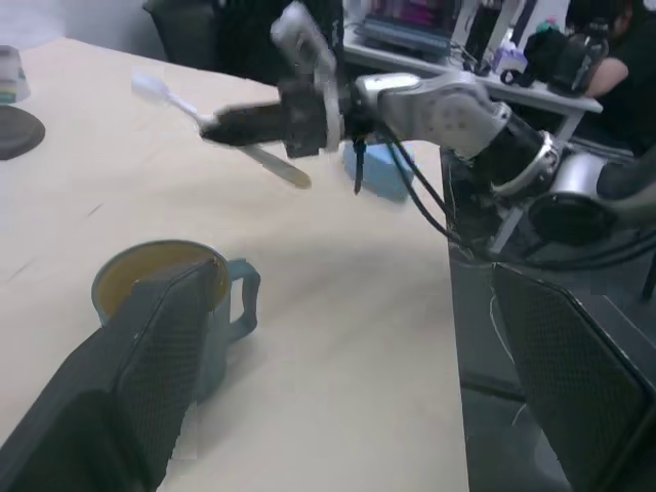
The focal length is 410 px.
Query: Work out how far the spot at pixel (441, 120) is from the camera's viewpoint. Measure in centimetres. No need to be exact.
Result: 34 cm
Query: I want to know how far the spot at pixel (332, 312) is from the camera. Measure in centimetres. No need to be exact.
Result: 36 cm
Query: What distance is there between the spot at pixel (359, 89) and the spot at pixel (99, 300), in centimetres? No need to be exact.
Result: 26 cm
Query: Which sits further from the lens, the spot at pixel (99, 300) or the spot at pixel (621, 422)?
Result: The spot at pixel (99, 300)
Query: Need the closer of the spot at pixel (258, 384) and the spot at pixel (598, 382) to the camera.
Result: The spot at pixel (598, 382)
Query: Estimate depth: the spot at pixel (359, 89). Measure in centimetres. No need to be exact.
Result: 35 cm
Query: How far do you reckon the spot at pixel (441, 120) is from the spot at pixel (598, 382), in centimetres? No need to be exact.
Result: 31 cm
